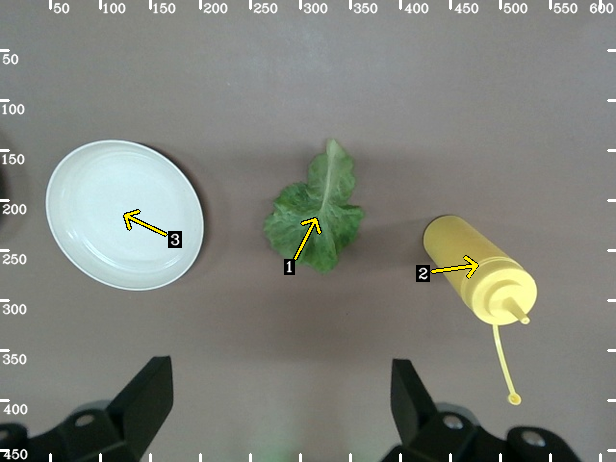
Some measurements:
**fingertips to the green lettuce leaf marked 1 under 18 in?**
Yep.

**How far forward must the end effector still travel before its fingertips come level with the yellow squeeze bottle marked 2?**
7.6 in.

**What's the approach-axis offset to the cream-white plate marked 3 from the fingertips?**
13.1 in.

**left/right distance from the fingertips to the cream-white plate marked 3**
9.0 in to the left.

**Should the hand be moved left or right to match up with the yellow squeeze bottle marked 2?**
Right.

